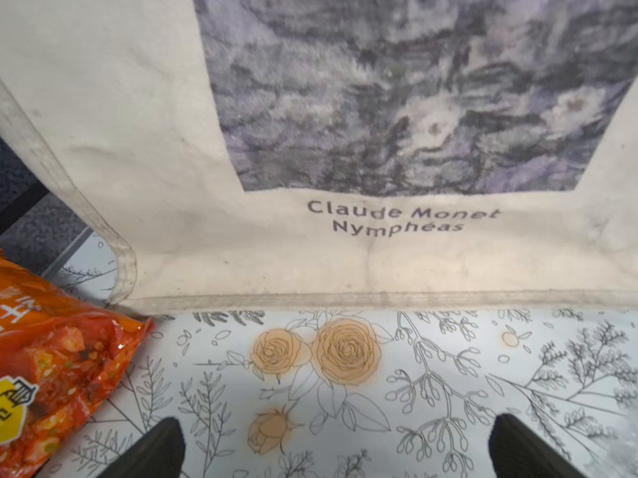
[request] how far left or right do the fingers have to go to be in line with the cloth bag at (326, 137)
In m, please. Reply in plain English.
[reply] The left/right displacement of the cloth bag relative to the tool tip is 0.003 meters left.
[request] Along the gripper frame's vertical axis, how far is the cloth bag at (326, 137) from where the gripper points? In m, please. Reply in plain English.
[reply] The gripper's vertical error to the cloth bag at (326, 137), expressed in its own frame, is 0.067 meters up.
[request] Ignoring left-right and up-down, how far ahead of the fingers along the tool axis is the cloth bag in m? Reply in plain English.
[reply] The forward offset of the cloth bag from the gripper's fingertips along the gripper's pointing direction is 0.076 meters.
